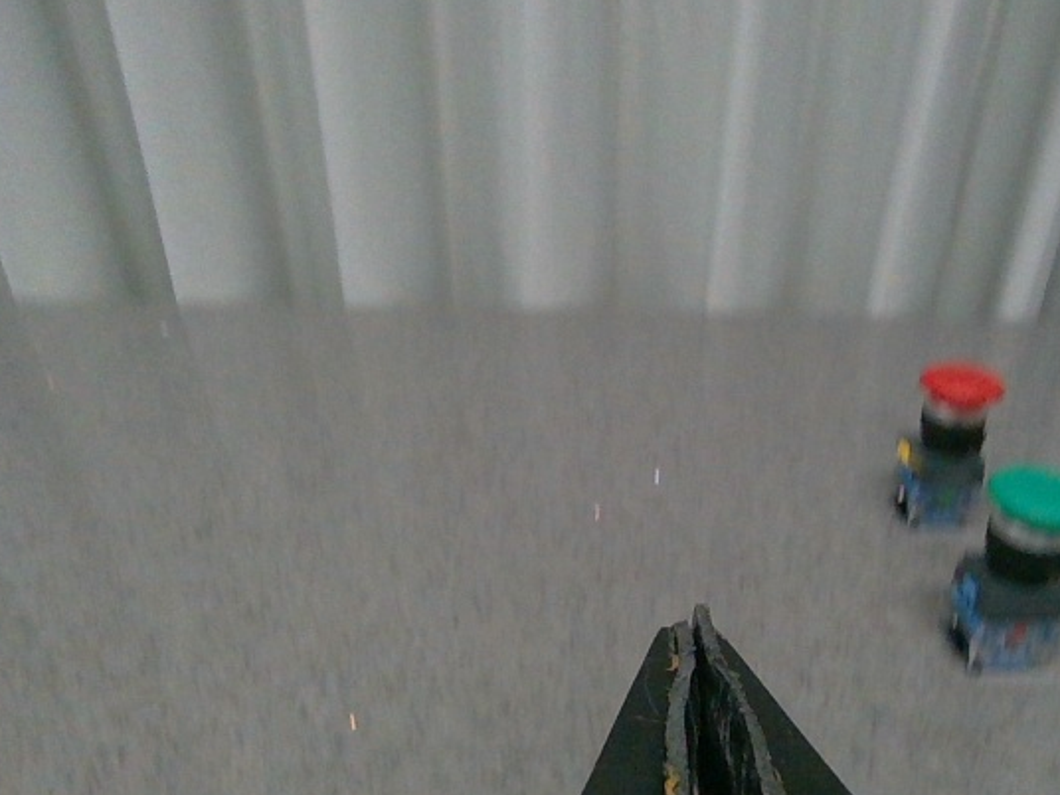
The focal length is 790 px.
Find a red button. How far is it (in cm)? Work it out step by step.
Pixel: (966, 386)
Edges: (920, 382), (1003, 391)
Span in pixels = sqrt((1003 - 920)^2 + (391 - 382)^2) = 83 px
Real span ≈ 3.7 cm
Distance = focal length * real span / span in pixels = 790 * 3.7 / 83 = 35.2 cm
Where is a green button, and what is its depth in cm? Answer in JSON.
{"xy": [1045, 499], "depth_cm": 28.0}
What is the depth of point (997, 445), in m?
0.477
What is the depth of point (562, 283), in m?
0.690
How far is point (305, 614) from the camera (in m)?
0.335
